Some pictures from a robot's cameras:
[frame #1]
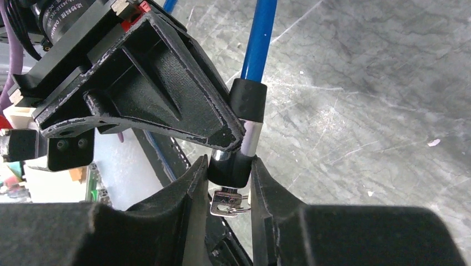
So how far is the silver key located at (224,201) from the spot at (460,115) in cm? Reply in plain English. Roughly 17.6 centimeters in a straight line.
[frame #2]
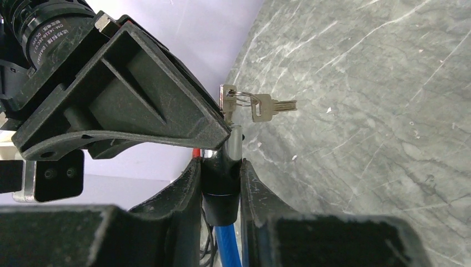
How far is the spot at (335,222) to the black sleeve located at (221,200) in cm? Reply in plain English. The distance is about 10.8 centimeters.
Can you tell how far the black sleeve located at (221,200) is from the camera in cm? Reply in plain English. The depth is 13.6 centimeters.
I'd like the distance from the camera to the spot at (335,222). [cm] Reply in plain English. About 3.3 centimeters.
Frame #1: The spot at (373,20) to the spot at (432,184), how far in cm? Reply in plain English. Roughly 14.1 centimeters.
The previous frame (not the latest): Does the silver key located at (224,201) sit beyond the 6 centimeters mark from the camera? yes
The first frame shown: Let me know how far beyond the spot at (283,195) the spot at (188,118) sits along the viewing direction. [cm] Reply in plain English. By about 4.6 centimeters.
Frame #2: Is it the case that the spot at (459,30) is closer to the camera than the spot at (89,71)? no
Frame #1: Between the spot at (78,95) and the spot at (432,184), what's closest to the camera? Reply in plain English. the spot at (78,95)
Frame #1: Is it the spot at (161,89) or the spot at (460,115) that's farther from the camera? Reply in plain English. the spot at (460,115)
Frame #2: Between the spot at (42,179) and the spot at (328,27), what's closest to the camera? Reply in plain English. The spot at (42,179) sits closer.
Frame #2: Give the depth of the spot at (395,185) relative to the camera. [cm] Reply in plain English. 18.1 centimeters from the camera.
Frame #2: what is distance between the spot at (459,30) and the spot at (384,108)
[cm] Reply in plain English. Around 6.7 centimeters, point to point.
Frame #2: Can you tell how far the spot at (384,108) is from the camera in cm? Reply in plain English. Its depth is about 19.8 centimeters.
